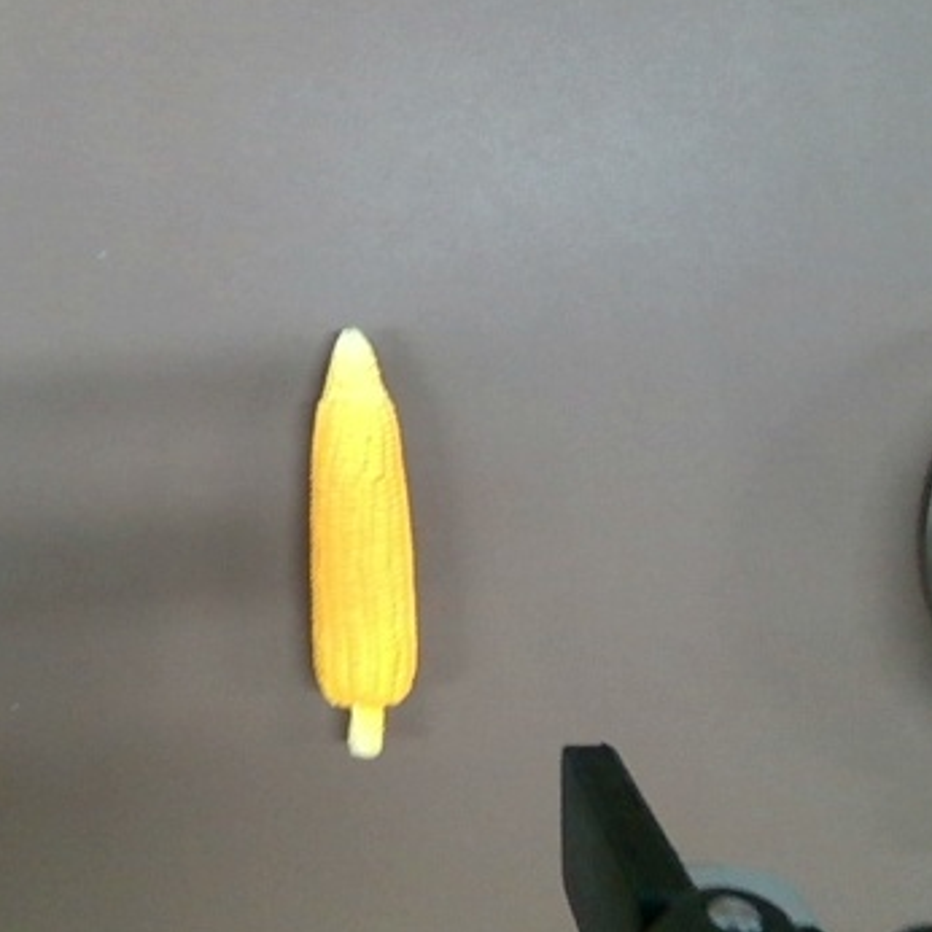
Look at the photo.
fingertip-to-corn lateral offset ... right 2.9cm
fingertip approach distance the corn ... 32.0cm
